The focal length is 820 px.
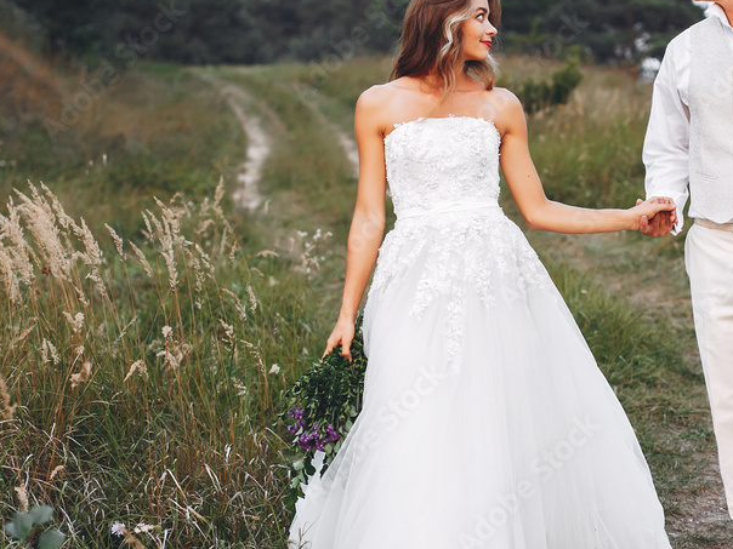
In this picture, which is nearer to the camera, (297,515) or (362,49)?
(297,515)

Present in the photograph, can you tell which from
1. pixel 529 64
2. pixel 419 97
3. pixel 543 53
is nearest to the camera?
pixel 419 97

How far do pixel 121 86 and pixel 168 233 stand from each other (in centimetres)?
1742

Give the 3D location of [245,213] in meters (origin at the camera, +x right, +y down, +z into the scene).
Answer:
(-1.41, -0.72, 9.84)

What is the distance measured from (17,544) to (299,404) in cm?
117

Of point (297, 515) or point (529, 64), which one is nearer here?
point (297, 515)

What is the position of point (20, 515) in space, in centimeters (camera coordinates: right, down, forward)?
(-93, 65, 231)

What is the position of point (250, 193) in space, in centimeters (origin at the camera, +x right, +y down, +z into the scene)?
(-160, -113, 1161)

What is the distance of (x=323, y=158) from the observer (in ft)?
43.1

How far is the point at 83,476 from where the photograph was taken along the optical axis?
11.4 feet

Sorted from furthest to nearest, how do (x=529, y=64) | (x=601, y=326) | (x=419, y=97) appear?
(x=529, y=64) → (x=601, y=326) → (x=419, y=97)

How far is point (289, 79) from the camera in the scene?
87.6 ft

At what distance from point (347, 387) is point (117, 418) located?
48.0 inches

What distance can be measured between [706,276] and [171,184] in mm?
8885

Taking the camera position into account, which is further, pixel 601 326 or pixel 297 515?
pixel 601 326

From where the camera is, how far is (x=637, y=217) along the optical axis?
3.17 metres

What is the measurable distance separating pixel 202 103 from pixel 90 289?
15.4 meters

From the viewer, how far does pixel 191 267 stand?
5574 mm

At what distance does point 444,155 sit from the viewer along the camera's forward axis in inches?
121

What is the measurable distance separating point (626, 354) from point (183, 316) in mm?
2883

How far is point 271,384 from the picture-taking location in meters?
4.19

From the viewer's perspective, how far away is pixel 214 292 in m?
4.94

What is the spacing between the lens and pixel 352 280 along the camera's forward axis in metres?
3.10
